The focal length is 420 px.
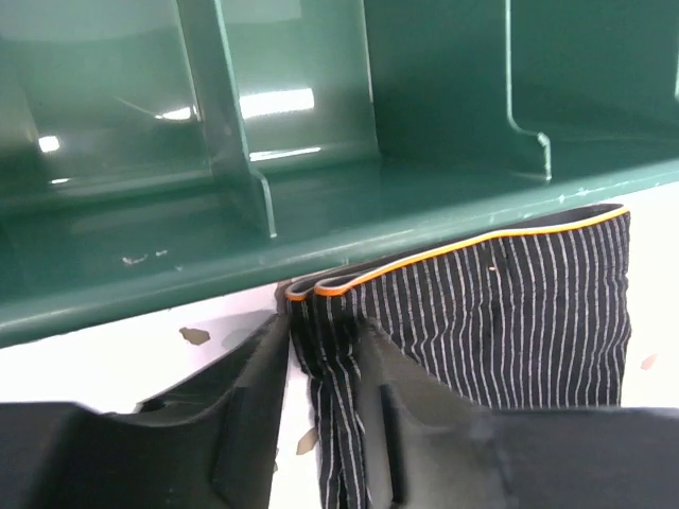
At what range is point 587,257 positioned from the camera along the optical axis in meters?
0.19

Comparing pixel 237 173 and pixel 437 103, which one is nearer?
pixel 237 173

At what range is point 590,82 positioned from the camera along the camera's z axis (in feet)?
0.43

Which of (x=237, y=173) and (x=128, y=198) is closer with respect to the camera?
(x=237, y=173)

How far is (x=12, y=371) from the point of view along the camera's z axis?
0.12 metres

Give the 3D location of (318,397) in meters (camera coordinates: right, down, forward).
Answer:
(-0.011, 0.055, 0.163)

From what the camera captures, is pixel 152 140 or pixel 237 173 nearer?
pixel 237 173

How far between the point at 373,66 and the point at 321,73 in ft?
0.06

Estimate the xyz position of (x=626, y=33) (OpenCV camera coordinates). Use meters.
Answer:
(0.083, -0.067, 0.121)

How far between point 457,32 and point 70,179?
0.374 ft

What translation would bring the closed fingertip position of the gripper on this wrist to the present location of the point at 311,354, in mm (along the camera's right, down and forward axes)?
(-5, 12, 7)

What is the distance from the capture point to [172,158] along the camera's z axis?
5.01 inches

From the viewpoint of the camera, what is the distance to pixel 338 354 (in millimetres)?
155

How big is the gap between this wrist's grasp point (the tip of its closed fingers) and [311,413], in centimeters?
4.3

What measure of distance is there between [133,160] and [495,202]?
0.343 feet

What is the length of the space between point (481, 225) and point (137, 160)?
102 mm

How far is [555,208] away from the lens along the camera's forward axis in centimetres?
8.2

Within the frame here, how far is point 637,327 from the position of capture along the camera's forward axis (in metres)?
0.24

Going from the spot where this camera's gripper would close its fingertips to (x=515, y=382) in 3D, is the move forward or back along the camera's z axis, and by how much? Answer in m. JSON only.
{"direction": "forward", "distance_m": 0.042}

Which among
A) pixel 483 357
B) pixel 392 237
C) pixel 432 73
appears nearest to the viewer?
pixel 392 237

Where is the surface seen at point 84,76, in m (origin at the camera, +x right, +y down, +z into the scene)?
(-0.073, -0.051, 0.114)

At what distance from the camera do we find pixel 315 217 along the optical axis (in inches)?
3.00

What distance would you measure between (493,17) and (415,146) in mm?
44

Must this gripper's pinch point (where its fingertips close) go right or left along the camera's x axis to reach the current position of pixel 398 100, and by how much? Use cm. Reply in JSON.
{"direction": "right", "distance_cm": 2.5}

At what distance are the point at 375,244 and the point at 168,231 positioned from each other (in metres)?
0.04

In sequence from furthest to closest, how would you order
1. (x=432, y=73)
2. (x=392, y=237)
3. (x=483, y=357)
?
1. (x=483, y=357)
2. (x=432, y=73)
3. (x=392, y=237)

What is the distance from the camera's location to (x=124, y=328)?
132 millimetres
